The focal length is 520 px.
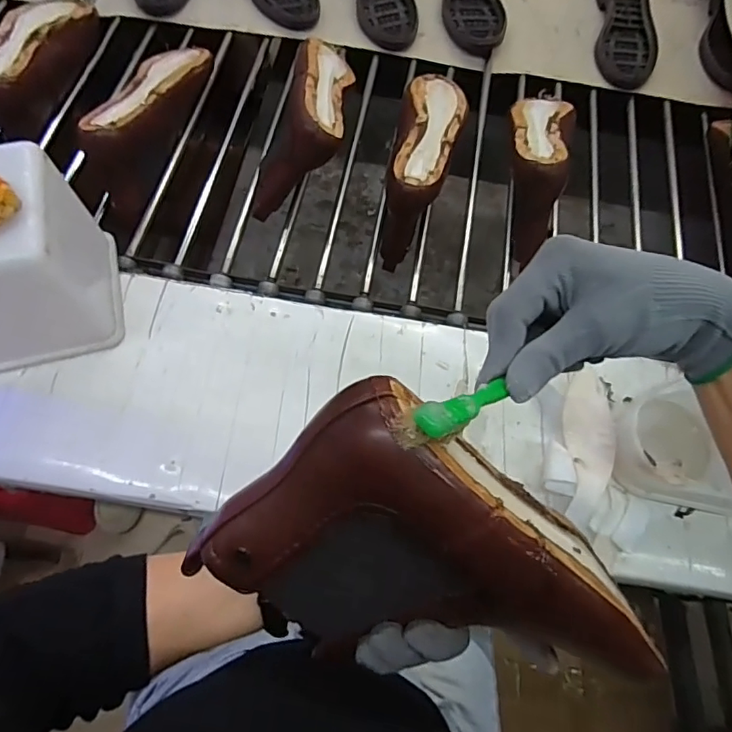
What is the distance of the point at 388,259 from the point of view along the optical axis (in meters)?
0.697

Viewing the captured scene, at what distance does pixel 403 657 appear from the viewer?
28.0 centimetres

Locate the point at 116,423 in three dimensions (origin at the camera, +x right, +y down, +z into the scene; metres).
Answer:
(-0.247, 0.055, 0.521)

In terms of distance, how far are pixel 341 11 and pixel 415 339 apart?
0.611 metres

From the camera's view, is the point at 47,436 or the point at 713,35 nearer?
the point at 47,436

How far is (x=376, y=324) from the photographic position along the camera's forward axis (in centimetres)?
57.8

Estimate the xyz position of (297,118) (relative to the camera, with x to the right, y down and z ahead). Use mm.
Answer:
(-80, -291, 587)

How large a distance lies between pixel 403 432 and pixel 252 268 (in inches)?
25.03

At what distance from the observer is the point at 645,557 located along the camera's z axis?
1.654 feet

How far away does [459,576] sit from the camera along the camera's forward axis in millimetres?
253

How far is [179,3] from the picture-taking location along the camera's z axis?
79.7 centimetres

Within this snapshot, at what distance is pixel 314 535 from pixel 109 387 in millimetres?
367

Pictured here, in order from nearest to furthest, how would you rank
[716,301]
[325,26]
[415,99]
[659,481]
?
[716,301]
[659,481]
[415,99]
[325,26]

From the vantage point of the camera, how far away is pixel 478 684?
1.734 feet

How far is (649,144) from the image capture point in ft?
2.467

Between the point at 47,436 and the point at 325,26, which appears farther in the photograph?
the point at 325,26

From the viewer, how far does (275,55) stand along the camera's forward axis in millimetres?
778

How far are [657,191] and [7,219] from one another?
77.8cm

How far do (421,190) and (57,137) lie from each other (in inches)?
20.56

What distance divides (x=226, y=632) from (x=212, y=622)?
0.038 feet

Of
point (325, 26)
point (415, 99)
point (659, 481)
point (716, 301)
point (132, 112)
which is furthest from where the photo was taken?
point (325, 26)

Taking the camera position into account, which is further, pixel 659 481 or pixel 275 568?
pixel 659 481

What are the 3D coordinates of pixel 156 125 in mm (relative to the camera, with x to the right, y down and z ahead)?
(-262, -303, 634)
